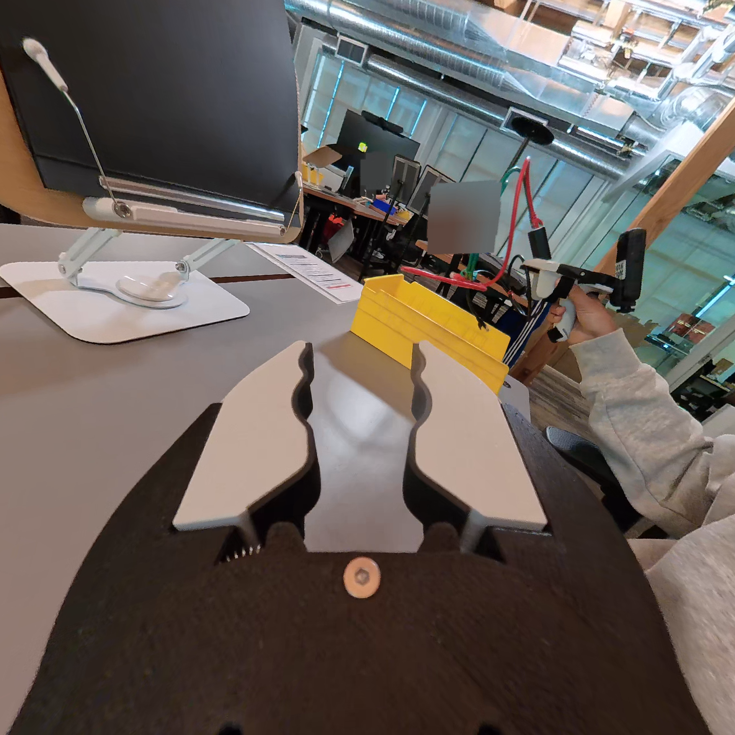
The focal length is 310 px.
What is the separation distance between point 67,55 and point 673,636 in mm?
634

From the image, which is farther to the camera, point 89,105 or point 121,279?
point 121,279

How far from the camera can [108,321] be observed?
1.086 ft

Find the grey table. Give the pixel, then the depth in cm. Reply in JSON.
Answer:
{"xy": [99, 417], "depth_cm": 24.7}

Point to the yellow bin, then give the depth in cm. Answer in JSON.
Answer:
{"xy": [417, 318], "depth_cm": 51.3}

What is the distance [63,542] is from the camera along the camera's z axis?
17.9 centimetres

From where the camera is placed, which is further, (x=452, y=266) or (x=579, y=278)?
(x=452, y=266)

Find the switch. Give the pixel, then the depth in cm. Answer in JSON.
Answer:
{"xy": [539, 242], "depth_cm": 53.9}

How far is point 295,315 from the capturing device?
54.4cm

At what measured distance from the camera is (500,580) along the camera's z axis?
0.162 ft

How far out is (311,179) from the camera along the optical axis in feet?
8.739

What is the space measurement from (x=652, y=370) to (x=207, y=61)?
68.0cm

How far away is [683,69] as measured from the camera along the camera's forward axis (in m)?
2.748

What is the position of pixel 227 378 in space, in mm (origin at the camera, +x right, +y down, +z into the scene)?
(-156, 12, 345)

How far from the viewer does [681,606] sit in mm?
268

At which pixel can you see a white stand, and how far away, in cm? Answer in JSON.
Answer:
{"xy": [119, 302], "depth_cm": 36.5}

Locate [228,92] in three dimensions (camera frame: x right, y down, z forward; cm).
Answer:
(-14.2, -28.1, 31.5)

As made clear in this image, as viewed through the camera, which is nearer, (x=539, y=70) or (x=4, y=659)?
(x=4, y=659)

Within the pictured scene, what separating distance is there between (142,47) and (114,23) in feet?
0.063

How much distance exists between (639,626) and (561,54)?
525.4cm

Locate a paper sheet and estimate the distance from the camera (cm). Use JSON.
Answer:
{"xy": [318, 274], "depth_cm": 77.9}

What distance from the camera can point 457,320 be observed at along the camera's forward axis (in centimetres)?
68.6
